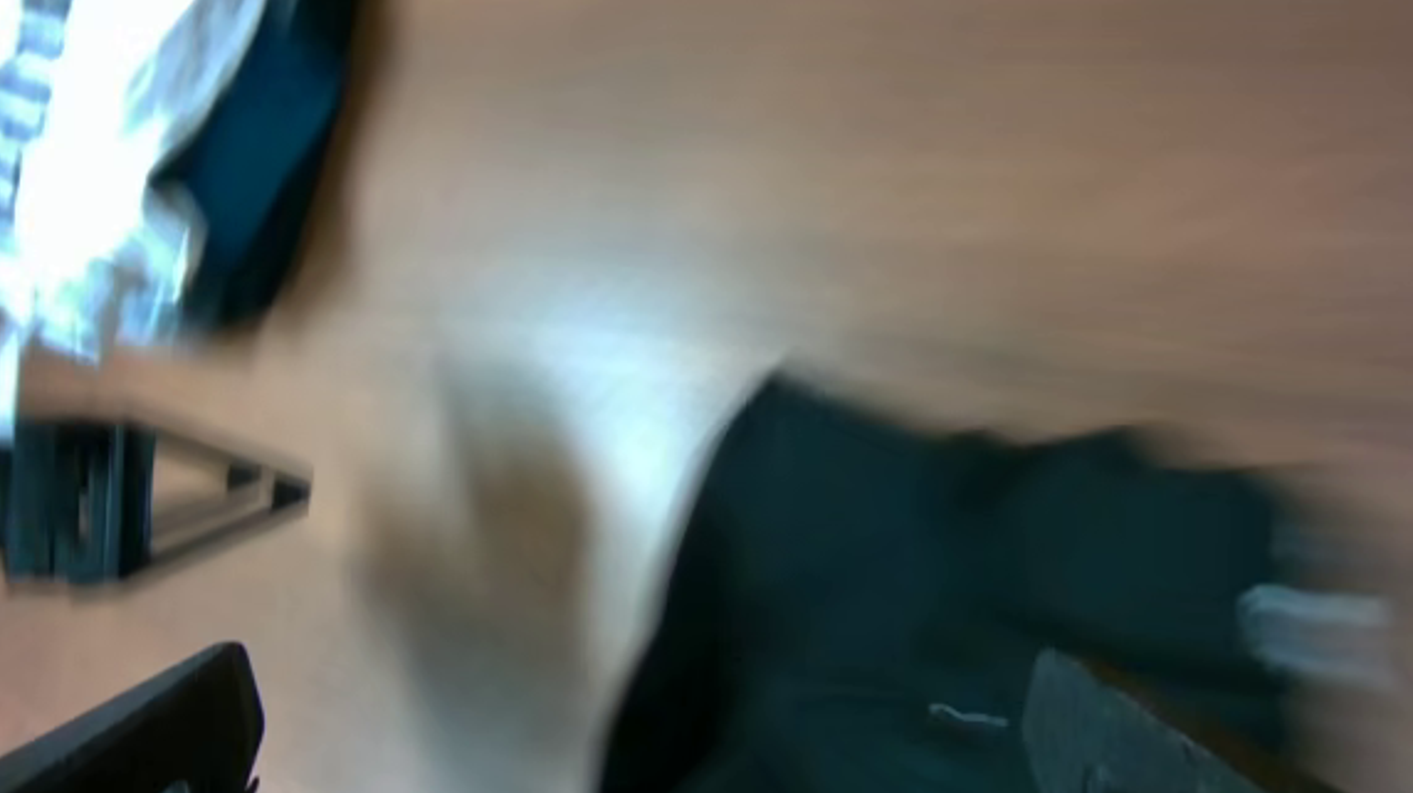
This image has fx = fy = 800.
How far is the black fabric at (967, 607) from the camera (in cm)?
28.2
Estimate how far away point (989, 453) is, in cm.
29.1
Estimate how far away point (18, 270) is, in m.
0.503
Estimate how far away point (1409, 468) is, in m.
0.234
